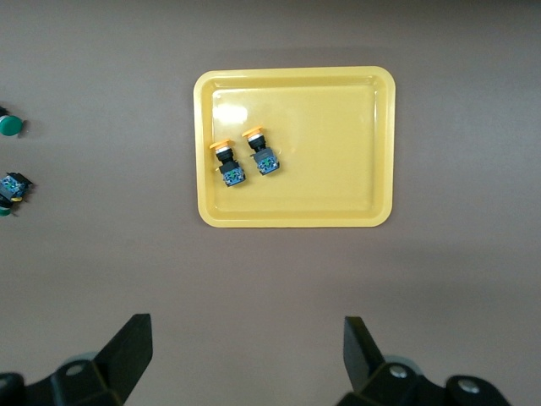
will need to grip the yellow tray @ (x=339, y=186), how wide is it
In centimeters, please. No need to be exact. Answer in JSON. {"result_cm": 33}
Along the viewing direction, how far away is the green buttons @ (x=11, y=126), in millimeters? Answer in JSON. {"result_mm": 578}
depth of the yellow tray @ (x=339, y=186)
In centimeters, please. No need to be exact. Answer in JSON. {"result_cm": 58}
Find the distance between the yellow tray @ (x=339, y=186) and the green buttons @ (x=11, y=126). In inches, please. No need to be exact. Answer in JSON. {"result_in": 23}
